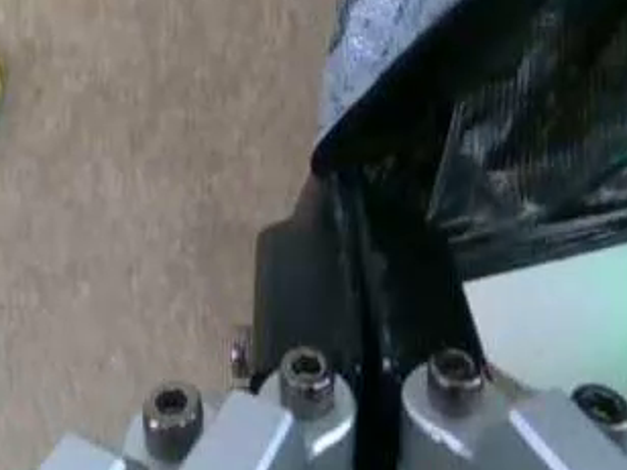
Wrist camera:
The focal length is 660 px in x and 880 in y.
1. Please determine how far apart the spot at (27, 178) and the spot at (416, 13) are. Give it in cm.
32.0 centimetres
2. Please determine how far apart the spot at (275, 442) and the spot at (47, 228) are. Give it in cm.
32.4 centimetres
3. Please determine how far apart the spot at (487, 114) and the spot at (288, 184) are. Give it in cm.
27.1 centimetres
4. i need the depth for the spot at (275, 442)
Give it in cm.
7.9 centimetres
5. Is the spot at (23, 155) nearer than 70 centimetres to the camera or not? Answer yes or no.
yes
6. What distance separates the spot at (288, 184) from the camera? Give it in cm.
39.3 centimetres
